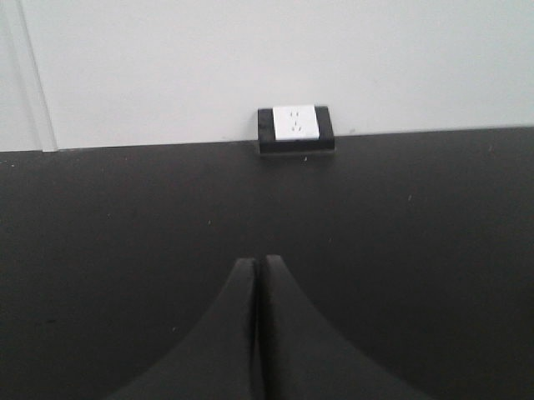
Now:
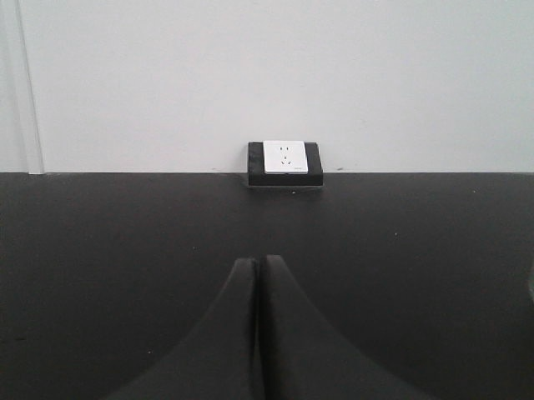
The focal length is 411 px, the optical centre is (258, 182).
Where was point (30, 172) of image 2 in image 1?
[44, 150]
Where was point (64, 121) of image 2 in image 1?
[72, 97]
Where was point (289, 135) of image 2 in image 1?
[299, 98]
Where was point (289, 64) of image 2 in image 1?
[296, 24]
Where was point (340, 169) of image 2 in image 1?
[352, 131]
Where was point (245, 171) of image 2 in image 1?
[256, 138]
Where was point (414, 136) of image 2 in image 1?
[428, 93]
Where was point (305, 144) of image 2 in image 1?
[316, 108]
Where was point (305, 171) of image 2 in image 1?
[316, 136]
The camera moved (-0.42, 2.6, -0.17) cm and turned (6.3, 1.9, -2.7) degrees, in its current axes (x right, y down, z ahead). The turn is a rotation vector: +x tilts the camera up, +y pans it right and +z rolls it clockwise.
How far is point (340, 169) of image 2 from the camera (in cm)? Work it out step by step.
In image 1: (352, 131)
Lens distortion: small
Without the rotation = (352, 131) rotated by (-6.3, -1.9, 2.7) degrees = (338, 181)
Parallax in y = 181 - 169 = 12 px
Pixels from centre = 181 - 182 = -1 px
Depth = (focal length * move down - pixels from centre * move ahead) / parallax = (411 * 2.6 - (-1) * (-0.17)) / 12 = (1068.6 - 0.17) / 12 = 1068.43 / 12 = 89.0 cm
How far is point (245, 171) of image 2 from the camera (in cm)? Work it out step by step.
In image 1: (256, 138)
Lens distortion: small
Without the rotation = (256, 138) rotated by (-6.3, -1.9, 2.7) degrees = (243, 183)
Parallax in y = 183 - 171 = 12 px
Pixels from centre = 183 - 182 = 1 px
Depth = (focal length * move down - pixels from centre * move ahead) / parallax = (411 * 2.6 - 1 * (-0.17)) / 12 = (1068.6 - (-0.17)) / 12 = 1068.77 / 12 = 89.1 cm
